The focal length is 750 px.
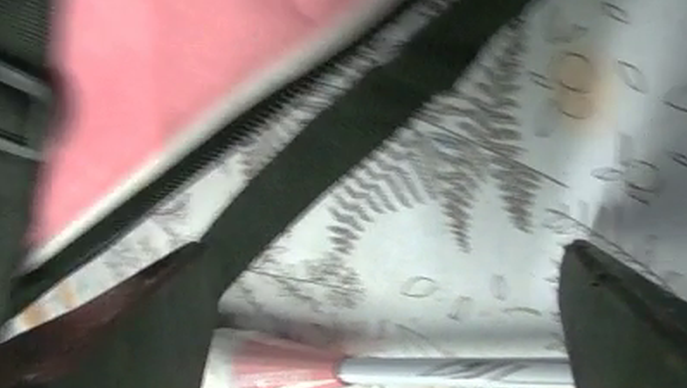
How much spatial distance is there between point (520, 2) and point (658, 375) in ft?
0.267

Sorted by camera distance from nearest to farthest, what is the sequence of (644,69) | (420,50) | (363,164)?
(644,69) < (420,50) < (363,164)

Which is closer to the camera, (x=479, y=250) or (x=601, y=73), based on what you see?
(x=601, y=73)

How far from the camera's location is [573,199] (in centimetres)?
15.4

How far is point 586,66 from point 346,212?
85mm

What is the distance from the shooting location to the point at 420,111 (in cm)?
17.5

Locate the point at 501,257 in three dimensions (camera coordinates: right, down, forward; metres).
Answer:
(0.037, 0.015, 0.173)

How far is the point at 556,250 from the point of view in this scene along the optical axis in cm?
16.1

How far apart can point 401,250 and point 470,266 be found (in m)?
0.022

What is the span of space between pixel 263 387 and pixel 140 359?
0.134 m

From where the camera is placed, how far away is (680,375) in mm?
86

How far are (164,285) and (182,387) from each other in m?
0.020

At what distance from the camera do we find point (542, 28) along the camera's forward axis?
0.144 m

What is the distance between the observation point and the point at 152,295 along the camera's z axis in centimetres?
11.3

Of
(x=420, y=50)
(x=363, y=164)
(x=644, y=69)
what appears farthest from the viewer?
(x=363, y=164)

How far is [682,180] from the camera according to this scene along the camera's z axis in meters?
0.135

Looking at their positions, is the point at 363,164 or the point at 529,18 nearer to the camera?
the point at 529,18

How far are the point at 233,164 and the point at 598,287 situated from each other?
0.461 feet

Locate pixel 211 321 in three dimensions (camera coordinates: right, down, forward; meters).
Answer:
(-0.025, 0.025, 0.148)

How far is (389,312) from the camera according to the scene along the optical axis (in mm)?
209

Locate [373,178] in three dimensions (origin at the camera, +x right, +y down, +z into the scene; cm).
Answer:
(0.8, -0.4, 19.4)

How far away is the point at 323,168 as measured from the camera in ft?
0.675
